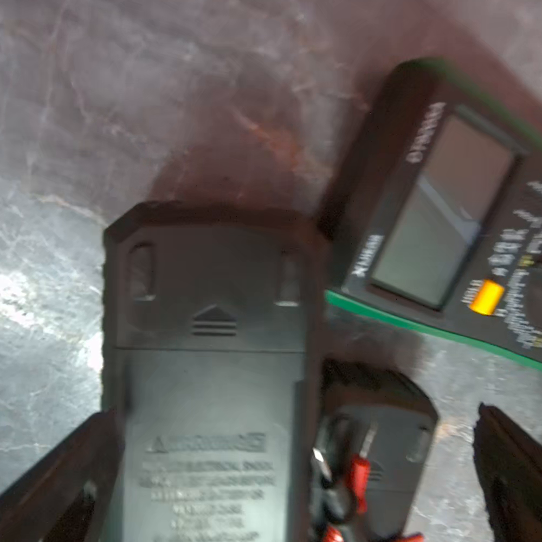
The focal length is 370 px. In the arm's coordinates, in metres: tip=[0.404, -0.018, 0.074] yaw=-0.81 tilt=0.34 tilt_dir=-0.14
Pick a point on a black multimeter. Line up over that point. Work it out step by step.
Black multimeter: at (211, 349)
Going straight down, the gripper lands at: (284, 393)
Offset right in the picture ≈ -0.019 m
Offset up in the picture ≈ 0.014 m
Picture right, in the arm's axes = (cos(yaw), sin(yaw)) = (cos(-0.81), sin(-0.81)) = (0.689, -0.724)
Picture up, in the arm's axes = (-sin(yaw), cos(yaw)) = (0.724, 0.689)
Move = offset right × picture right + offset up × picture up = -0.019 × (0.689, -0.724) + 0.014 × (0.724, 0.689) = (-0.003, 0.023) m
Goal = tip + move = (0.404, -0.018) + (-0.003, 0.023) = (0.401, 0.005) m
Distance to move = √((-0.003)² + 0.023²) = 0.023 m
Lined up before moving (within 0.02 m)? 0.023 ≥ 0.02, so no
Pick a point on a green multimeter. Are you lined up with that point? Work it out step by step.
Green multimeter: at (482, 236)
Going straight down, the gripper lands at: (284, 393)
Offset right in the picture ≈ 0.083 m
Offset up in the picture ≈ 0.032 m
Picture right, in the arm's axes = (cos(yaw), sin(yaw)) = (cos(-0.81), sin(-0.81)) = (0.689, -0.724)
Picture up, in the arm's axes = (-sin(yaw), cos(yaw)) = (0.724, 0.689)
Move = offset right × picture right + offset up × picture up = 0.083 × (0.689, -0.724) + 0.032 × (0.724, 0.689) = (0.080, -0.038) m
Goal = tip + move = (0.404, -0.018) + (0.080, -0.038) = (0.484, -0.056) m
Distance to move = √(0.080² + (-0.038)²) = 0.089 m
Lined up (within 0.02 m)? 0.089 ≥ 0.02, so no
